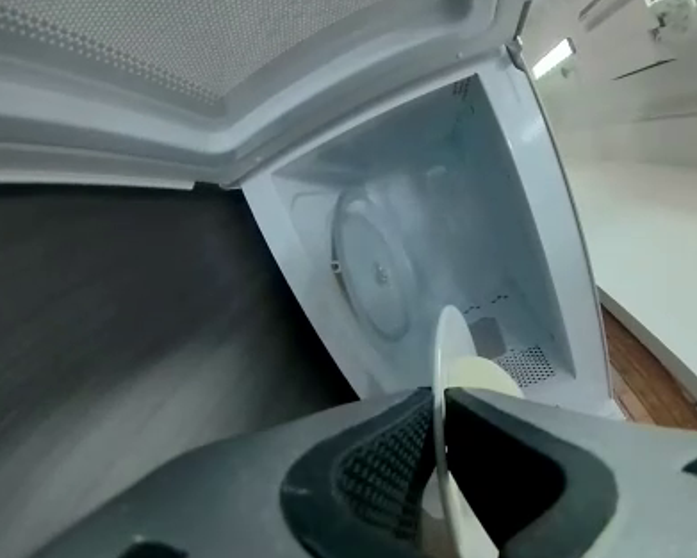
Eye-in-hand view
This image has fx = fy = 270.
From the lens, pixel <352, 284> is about 10.9 inches away.
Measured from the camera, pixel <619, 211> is 46.0 inches away.
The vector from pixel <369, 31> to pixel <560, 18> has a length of 177.6 inches.
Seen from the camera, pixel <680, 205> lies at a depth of 31.1 inches.
